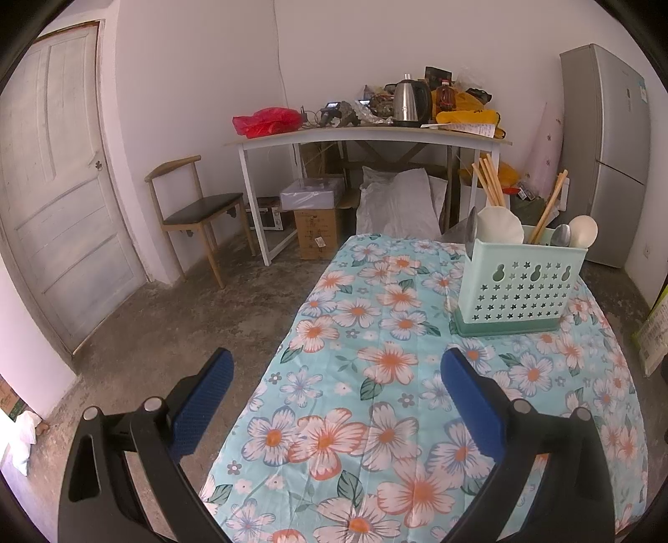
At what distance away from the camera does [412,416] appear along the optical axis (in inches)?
8.94

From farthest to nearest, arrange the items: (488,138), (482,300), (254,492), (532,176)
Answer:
1. (532,176)
2. (488,138)
3. (482,300)
4. (254,492)

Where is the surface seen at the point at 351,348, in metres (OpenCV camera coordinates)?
(0.021, 0.081, 0.307)

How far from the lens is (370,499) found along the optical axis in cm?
15.7

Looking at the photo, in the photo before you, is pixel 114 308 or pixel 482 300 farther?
pixel 114 308

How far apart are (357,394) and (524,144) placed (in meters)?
2.258

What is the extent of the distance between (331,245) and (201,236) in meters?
0.673

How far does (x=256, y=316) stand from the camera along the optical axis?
3.609 ft

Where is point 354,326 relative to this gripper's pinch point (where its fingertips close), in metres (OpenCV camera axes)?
(0.027, 0.024, 0.211)

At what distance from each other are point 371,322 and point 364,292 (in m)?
0.067

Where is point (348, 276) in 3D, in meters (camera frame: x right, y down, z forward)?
(0.024, -0.009, 0.434)

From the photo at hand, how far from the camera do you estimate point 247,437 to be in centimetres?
21.9

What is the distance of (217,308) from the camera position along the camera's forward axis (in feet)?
3.829

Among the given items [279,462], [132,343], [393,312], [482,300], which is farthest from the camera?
[132,343]

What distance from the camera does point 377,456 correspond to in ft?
0.629

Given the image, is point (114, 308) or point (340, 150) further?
point (340, 150)

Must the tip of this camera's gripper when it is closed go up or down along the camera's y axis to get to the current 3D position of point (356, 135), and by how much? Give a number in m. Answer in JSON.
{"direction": "up", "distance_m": 0.569}

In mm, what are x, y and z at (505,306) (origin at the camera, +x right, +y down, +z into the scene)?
(225, 33, 283)

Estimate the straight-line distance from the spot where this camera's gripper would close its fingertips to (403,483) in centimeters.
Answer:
15.5

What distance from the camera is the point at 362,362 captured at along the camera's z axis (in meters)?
0.288

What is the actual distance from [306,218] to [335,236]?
175mm

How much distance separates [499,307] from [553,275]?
0.299ft

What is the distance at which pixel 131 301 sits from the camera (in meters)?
1.253

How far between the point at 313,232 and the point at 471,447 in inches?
49.26

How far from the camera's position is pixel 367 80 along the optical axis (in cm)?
161.0

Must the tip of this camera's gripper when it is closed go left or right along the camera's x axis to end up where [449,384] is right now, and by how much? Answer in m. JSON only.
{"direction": "right", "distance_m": 0.050}
